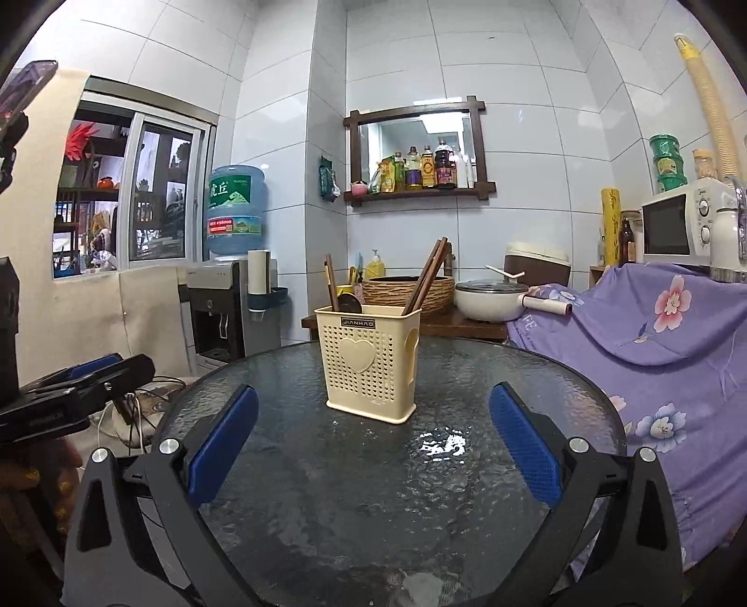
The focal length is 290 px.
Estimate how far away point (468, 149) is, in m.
1.257
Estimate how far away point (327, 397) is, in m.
0.464
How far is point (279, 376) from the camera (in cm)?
55.1
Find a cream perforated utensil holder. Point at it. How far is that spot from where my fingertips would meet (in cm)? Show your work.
Where the fingertips would meet: pixel (375, 380), depth ≈ 12.9 cm
Cream perforated utensil holder: pixel (369, 350), depth ≈ 37.6 cm
Forward = object depth − fingertip depth = 37.6 − 12.9 = 24.7 cm
Right of the fingertips ≈ -0.6 cm
Down from the fingertips ≈ 2.8 cm
Straight-line distance = √(forward² + right² + down²) = √(24.7² + (-0.6)² + 2.8²) = 24.9 cm
